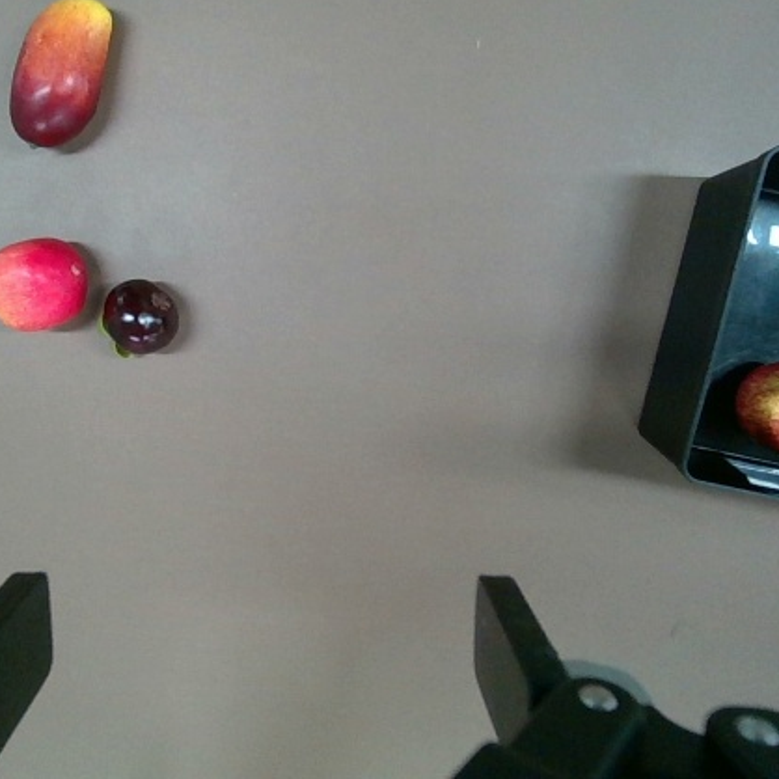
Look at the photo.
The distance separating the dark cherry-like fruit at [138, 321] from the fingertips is 0.428 m.
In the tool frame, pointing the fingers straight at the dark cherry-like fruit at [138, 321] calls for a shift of 0.123 m to the left and 0.041 m up.
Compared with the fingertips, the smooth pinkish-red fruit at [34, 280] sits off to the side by 0.199 m to the left.
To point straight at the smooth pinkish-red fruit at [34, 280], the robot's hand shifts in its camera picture up.
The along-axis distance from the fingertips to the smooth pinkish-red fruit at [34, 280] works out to 0.394 m.
